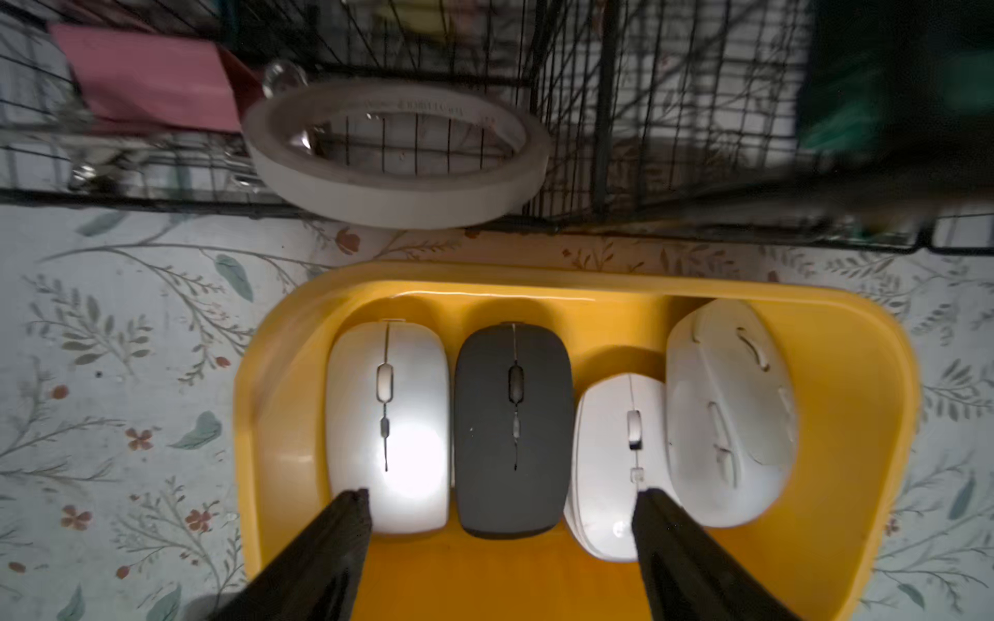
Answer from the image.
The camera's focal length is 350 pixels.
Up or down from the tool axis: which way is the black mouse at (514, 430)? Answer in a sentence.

The gripper should go down.

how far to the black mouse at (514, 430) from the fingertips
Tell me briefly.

Close to 6.4 centimeters.

